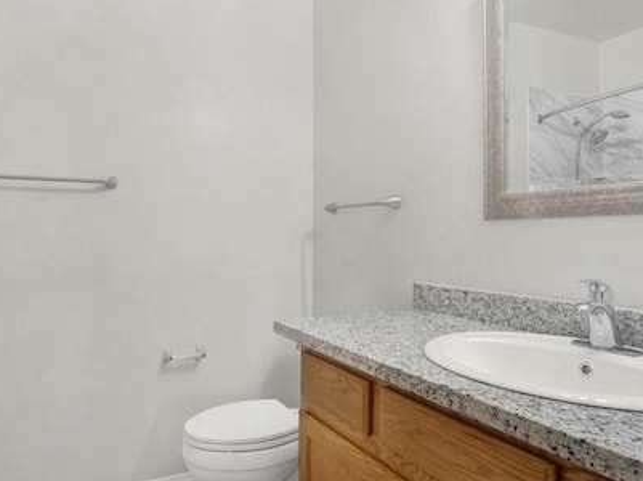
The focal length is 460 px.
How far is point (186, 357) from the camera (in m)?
2.022
